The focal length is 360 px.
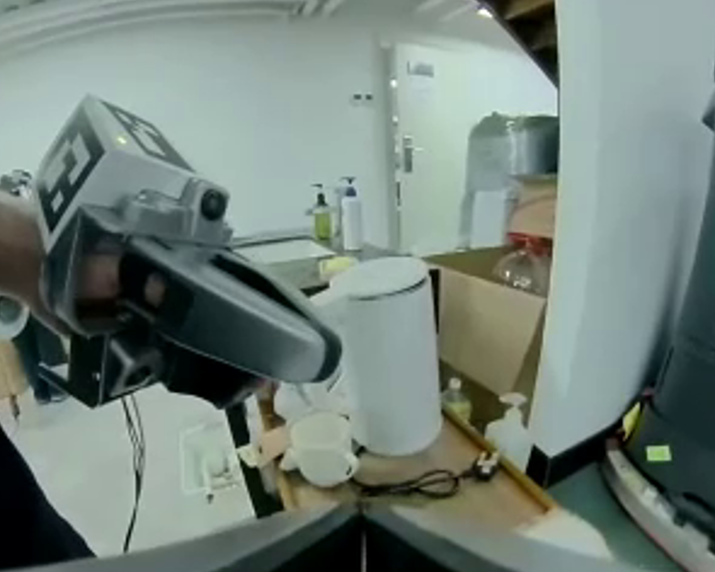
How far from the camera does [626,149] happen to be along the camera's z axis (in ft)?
1.971

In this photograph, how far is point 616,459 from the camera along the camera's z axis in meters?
0.703

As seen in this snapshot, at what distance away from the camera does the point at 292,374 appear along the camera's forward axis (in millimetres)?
149

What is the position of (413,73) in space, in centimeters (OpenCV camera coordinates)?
(49.6, -197.1, 318.8)

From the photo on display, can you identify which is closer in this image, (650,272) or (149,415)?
(650,272)

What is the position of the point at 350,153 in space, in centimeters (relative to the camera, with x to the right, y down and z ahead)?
(-6.8, -116.9, 319.6)

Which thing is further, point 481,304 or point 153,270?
point 481,304

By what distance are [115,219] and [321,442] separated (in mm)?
387

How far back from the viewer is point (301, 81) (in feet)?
9.670

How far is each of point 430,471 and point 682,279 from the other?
0.894 metres

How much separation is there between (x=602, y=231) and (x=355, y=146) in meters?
2.847

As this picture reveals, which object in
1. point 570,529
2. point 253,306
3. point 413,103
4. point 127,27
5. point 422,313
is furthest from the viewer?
point 413,103

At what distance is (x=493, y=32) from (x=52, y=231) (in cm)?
432.7

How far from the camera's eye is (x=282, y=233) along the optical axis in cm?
146.1

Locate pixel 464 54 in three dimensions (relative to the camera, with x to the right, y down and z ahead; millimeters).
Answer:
(1013, -2292, 3275)

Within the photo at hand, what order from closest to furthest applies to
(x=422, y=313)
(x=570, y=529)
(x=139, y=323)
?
(x=139, y=323) → (x=570, y=529) → (x=422, y=313)

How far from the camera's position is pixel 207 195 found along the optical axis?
200 millimetres

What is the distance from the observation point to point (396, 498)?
1.382ft

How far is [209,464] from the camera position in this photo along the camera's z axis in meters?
1.154

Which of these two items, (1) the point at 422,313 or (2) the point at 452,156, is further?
(2) the point at 452,156

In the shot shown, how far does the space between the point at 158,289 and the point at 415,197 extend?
11.361 feet

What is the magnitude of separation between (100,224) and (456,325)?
0.975 meters

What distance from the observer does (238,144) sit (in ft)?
9.518
